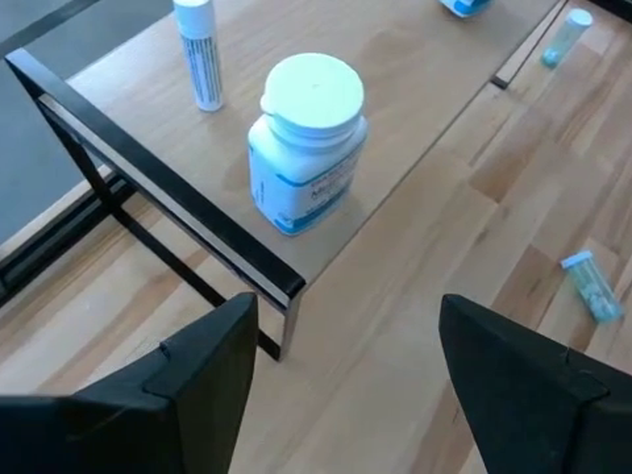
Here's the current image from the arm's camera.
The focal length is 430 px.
Question: Would you say the spot at pixel (190, 311) lies more than 150 mm from where the camera is?
Answer: yes

Question: What's the depth to the spot at pixel (544, 423) (mm)? Tell me briefly.
Answer: Maybe 66 mm.

Question: How far into the scene is the spot at pixel (508, 349), counting from the camera (mm)? Tell me briefly.
Answer: About 75 mm from the camera.

